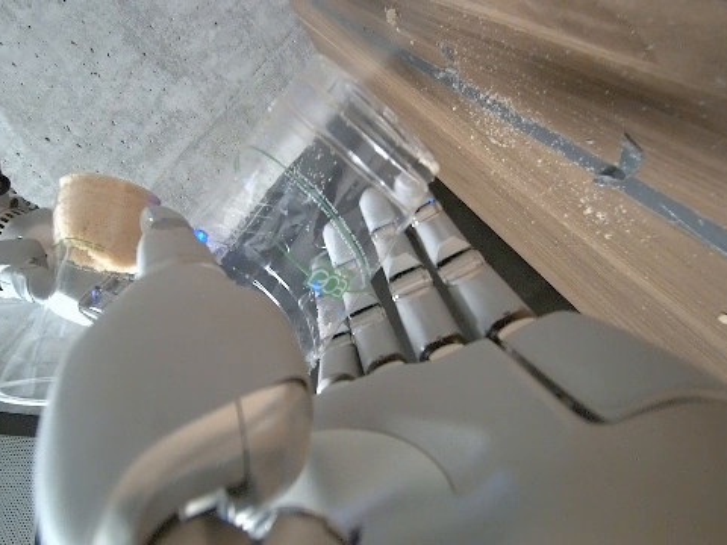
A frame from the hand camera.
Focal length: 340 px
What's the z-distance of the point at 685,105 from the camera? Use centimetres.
That's 15.9 cm.
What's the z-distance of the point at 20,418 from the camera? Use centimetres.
That's 109.2 cm.
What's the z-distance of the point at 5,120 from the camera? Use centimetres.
That's 64.9 cm.
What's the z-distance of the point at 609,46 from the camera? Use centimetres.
That's 17.0 cm.
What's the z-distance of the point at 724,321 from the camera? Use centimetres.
That's 22.6 cm.
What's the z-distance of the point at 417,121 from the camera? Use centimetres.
That's 51.0 cm.
